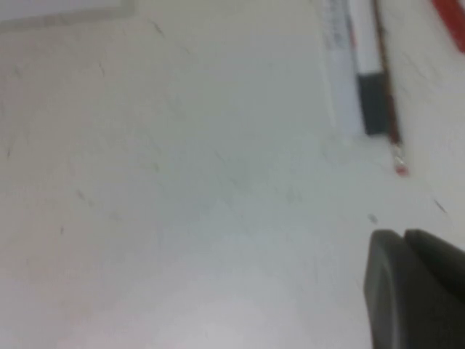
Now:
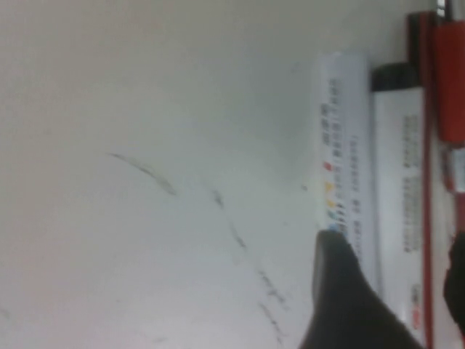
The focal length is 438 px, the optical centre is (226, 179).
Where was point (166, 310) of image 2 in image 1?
[267, 55]
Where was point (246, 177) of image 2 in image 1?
out of view
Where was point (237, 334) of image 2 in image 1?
[310, 68]
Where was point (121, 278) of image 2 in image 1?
[240, 36]
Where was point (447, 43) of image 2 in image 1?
out of view
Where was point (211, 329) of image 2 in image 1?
[294, 66]
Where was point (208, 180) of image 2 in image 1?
out of view
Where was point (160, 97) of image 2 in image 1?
out of view
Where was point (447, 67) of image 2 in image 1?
out of view
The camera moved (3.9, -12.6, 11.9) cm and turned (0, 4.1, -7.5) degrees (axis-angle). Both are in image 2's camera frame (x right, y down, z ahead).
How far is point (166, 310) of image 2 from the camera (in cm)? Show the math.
In image 1: (267, 55)
Lens distortion: small
Corrected for the turn = (267, 55) rotated by (0, -4.1, 7.5) degrees = (251, 60)
Disparity in y = 60 - 310 = -250 px
Pixels from centre = 60 - 179 = -119 px
Depth = (focal length × move down - pixels from centre × move ahead) / disparity = (438 × (-12.6) - (-119) × 11.9) / (-250) = (-5518.8 - (-1416.1)) / (-250) = -4102.7 / (-250) = 16.4 cm
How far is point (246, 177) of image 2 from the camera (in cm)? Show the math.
In image 1: out of view, so can't triangulate
Estimated depth ≈ 16.0 cm
